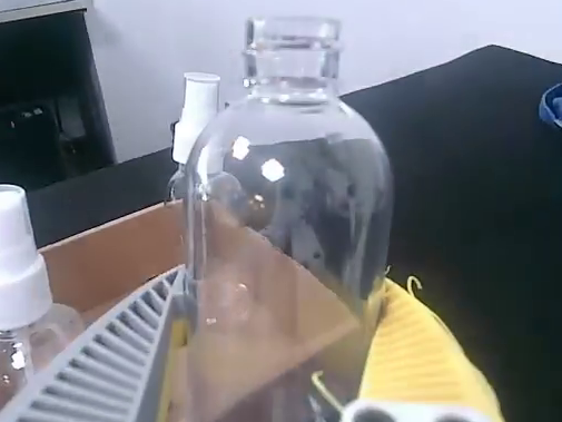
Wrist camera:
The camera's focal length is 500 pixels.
Input: Where along the depth axis is the bottle at (287, 227), counting from the camera?
Output: Depth: 9.9 cm.
Input: How far away does the surface at (224, 175) sit from the point where this was shot?
Output: It's about 10.2 cm away.
Input: I want to know how far the bottle at (287, 227) is from the surface at (505, 18).
Output: Roughly 75.0 cm.
Input: I'd like the distance from the camera to the surface at (505, 18).
Output: The depth is 72.1 cm.
Input: Let me know whether the surface at (424, 33) is farther from the camera than 60 cm. Return a boolean.
Output: true
Input: Identify the one closer to the camera: the surface at (126, 256) or the surface at (498, 237).
Output: Pretty sure it's the surface at (126, 256).
